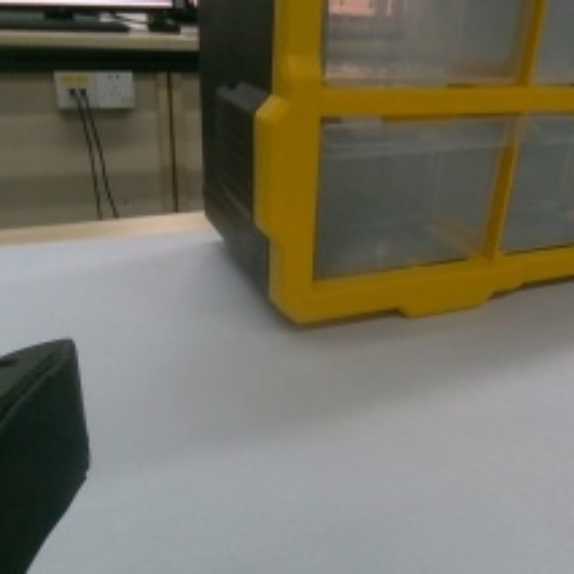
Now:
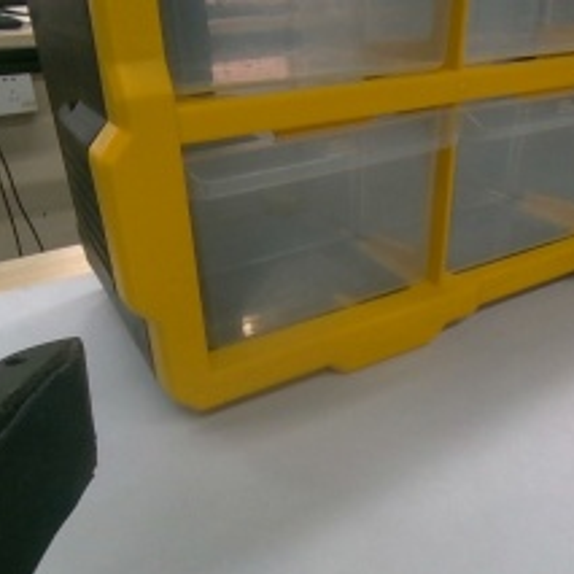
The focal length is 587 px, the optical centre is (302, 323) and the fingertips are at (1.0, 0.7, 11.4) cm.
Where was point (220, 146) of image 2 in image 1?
[346, 122]
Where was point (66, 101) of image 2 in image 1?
[223, 82]
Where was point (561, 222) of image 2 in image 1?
out of view
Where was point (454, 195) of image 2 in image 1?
[512, 189]
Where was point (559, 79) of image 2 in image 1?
out of view
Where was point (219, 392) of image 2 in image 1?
[315, 310]
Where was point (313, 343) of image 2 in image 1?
[390, 287]
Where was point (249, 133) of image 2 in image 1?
[366, 115]
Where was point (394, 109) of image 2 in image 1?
[474, 111]
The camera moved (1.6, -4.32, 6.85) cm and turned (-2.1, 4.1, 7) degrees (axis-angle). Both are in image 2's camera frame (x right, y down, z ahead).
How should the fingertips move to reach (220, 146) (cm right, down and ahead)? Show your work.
In image 1: (346, 122)
Lens distortion: small
Corrected for the turn = (346, 122) rotated by (2.1, -4.1, -7) degrees = (278, 97)
Shift in x = 278 - 220 = 58 px
Pixels from centre = 278 - 302 = -24 px
Depth = (focal length * move right - pixels from centre * move ahead) / shift = (587 * 1.6 - (-24) * 6.85) / 58 = (939.2 - (-164.4)) / 58 = 1103.6 / 58 = 19.0 cm
Right of the camera = (x - centre x) * depth / focal length = (220 - 302) * 19.0 / 587 = -2.7 cm
Down from the camera = (y - centre y) * depth / focal length = (146 - 323) * 19.0 / 587 = -5.7 cm
From the fingertips = (right, down, depth) - fingertips = (-2.7, -5.7, 19.0) - (1.0, 0.7, 11.4) = (-3.7, -6.4, 7.6) cm
Between the fingers? no
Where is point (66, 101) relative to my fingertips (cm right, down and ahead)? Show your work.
In image 1: (223, 82)
Lens distortion: small
Corrected for the turn = (223, 82) rotated by (2.1, -4.1, -7) degrees = (147, 67)
Shift in x = 147 - 66 = 81 px
Pixels from centre = 147 - 302 = -155 px
Depth = (focal length * move right - pixels from centre * move ahead) / shift = (587 * 1.6 - (-155) * 6.85) / 81 = (939.2 - (-1061.75)) / 81 = 2000.95 / 81 = 24.7 cm
Right of the camera ≈ -10.0 cm
Down from the camera ≈ -9.5 cm
From the fingertips = (right, down, depth) - fingertips = (-10.0, -9.5, 24.7) - (1.0, 0.7, 11.4) = (-11.0, -10.2, 13.3) cm
Between the fingers? no
